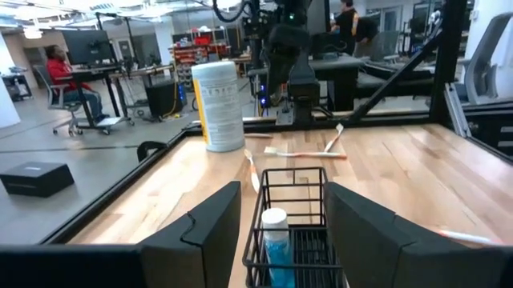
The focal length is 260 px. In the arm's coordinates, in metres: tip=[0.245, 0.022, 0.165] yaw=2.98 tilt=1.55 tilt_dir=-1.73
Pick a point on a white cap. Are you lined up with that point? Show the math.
White cap: at (275, 214)
Spot straight below the gripper: below the image
Gap right in the image ≈ -0.004 m
Gap up in the image ≈ 0.111 m
Image right, in the arm's axes = (cos(yaw), sin(yaw)) = (cos(2.98), sin(2.98)) = (-0.987, 0.161)
Image up, in the arm's axes = (-sin(yaw), cos(yaw)) = (-0.161, -0.987)
Move = gap right × image right + gap up × image up = -0.004 × (-0.987, 0.161) + 0.111 × (-0.161, -0.987) = (-0.014, -0.110) m
New position = tip + move = (0.245, 0.022) + (-0.014, -0.110) = (0.231, -0.088) m
Length of the move = √((-0.014)² + (-0.110)²) = 0.111 m
Lined up (within 0.02 m)? 0.111 ≥ 0.02, so no
